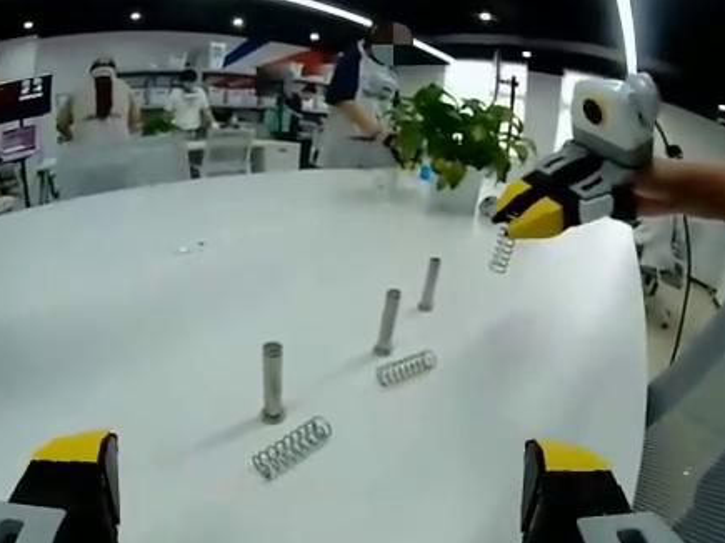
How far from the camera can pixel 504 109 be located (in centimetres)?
79.6

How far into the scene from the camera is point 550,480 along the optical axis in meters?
0.073

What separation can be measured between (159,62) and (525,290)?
5.511 m

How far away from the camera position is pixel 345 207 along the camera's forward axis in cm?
79.2

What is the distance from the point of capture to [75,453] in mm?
62

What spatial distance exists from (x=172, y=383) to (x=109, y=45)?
555.4 cm

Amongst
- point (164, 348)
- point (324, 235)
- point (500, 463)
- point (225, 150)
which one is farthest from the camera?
point (225, 150)

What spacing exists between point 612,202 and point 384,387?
0.236 metres

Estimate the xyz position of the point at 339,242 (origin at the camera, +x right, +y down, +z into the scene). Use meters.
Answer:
(-0.037, -0.047, 0.562)

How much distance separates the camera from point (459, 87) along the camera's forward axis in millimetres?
5061

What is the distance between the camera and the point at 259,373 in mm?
250

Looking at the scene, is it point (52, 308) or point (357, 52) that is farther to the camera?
point (357, 52)

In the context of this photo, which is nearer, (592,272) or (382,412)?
(382,412)

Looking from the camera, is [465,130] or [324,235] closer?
[324,235]

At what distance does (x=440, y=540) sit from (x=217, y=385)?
182mm

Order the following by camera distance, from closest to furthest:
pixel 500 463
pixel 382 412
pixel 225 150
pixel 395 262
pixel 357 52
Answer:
pixel 500 463, pixel 382 412, pixel 395 262, pixel 357 52, pixel 225 150

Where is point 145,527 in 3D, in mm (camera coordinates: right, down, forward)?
(-106, 130, 117)

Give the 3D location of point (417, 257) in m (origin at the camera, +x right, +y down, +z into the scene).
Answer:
(0.084, -0.022, 0.535)

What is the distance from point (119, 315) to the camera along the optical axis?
0.942ft

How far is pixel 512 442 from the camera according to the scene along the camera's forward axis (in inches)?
8.21

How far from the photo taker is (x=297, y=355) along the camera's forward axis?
0.279 meters

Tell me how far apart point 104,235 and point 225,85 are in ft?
16.886

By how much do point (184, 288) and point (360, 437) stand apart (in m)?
0.263
